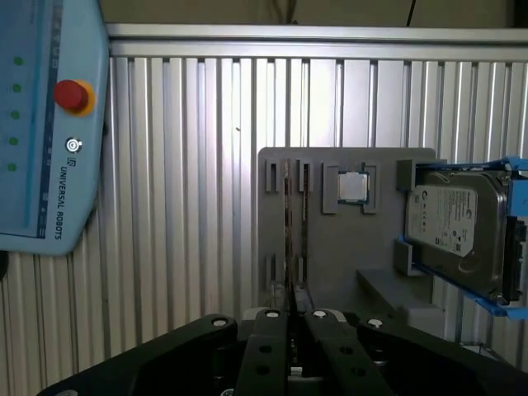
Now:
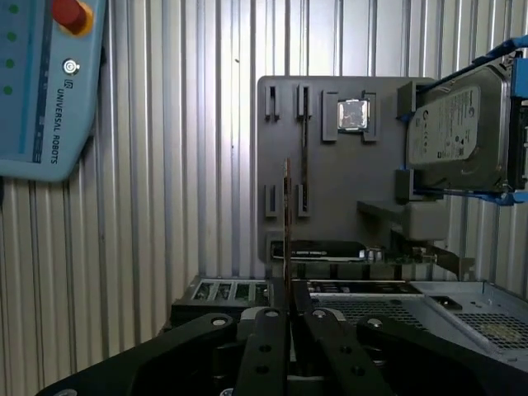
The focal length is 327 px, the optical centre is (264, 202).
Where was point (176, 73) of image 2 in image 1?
[177, 144]
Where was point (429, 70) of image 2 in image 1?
[429, 140]
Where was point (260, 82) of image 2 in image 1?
[261, 153]
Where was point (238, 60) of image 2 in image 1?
[238, 129]
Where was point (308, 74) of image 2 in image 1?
[308, 145]
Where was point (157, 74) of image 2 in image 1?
[158, 144]
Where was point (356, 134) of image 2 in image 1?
[356, 205]
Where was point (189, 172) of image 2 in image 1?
[191, 240]
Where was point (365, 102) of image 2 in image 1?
[365, 176]
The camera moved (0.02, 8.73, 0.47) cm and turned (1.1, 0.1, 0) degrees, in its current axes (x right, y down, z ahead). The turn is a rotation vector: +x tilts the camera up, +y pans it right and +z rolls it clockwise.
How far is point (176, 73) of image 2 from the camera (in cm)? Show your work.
Same point in image 1: (177, 144)
Lens distortion: small
Corrected for the turn = (177, 144) rotated by (-1.1, -0.1, 0) degrees = (177, 150)
Disparity in y = 150 − 73 = 77 px
Pixels from centre = 150 − 202 = -52 px
Depth = (focal length × move down − pixels from centre × move ahead) / disparity = (327 × 8.73 − (-52) × 0.47) / 77 = (2854.71 − (-24.44)) / 77 = 2879.15 / 77 = 37.4 cm
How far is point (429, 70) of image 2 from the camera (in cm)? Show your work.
Same point in image 1: (429, 140)
Lens distortion: small
Corrected for the turn = (429, 140) rotated by (-1.1, -0.1, 0) degrees = (428, 147)
Disparity in y = 147 − 70 = 77 px
Pixels from centre = 147 − 202 = -55 px
Depth = (focal length × move down − pixels from centre × move ahead) / disparity = (327 × 8.73 − (-55) × 0.47) / 77 = (2854.71 − (-25.85)) / 77 = 2880.56 / 77 = 37.4 cm
